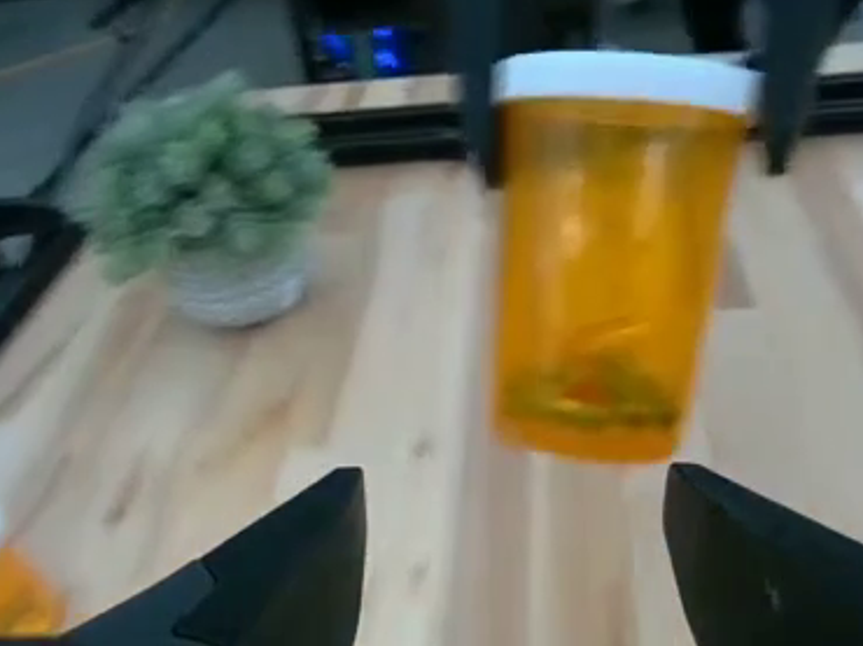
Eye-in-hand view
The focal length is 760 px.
Give the along-axis distance from the fingertip plane to the white cap seen at column 570, row 73. Answer in millimetres.
33 mm
Quick one: lateral offset from the jaws to the white cap seen at column 570, row 73, in millimetres?
right by 9 mm
